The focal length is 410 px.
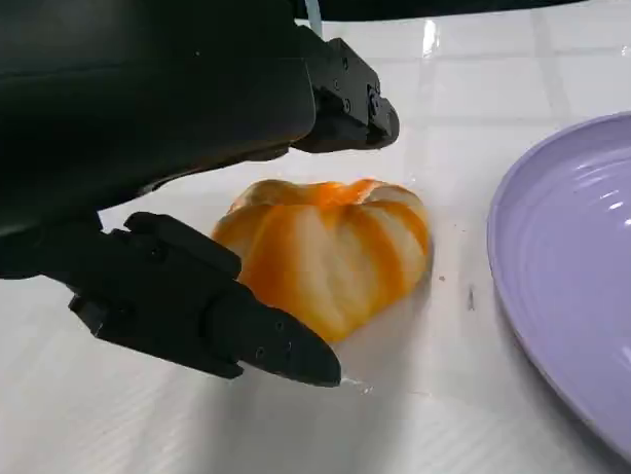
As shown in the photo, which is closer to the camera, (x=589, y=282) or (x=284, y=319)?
(x=284, y=319)

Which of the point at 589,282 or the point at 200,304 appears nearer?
the point at 200,304

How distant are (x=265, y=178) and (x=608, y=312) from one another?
204mm

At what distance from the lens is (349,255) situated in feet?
0.529

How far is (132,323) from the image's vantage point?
81 mm

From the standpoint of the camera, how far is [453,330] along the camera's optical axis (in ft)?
0.579

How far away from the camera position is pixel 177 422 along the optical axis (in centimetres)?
17.4

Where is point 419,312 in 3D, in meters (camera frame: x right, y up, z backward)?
(0.048, -0.035, -0.186)

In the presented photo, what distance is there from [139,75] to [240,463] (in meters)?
0.148

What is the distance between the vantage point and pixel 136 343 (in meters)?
0.081

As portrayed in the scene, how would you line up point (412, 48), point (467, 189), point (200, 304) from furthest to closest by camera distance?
point (412, 48) > point (467, 189) > point (200, 304)

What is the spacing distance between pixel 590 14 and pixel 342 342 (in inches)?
14.48

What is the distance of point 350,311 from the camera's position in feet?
0.525

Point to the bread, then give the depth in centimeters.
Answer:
[326, 252], 15.6 centimeters

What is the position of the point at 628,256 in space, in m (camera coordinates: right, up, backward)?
(0.139, -0.009, -0.175)

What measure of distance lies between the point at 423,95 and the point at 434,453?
252 mm

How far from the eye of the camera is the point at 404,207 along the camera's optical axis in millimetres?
186

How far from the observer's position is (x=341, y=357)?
0.179m
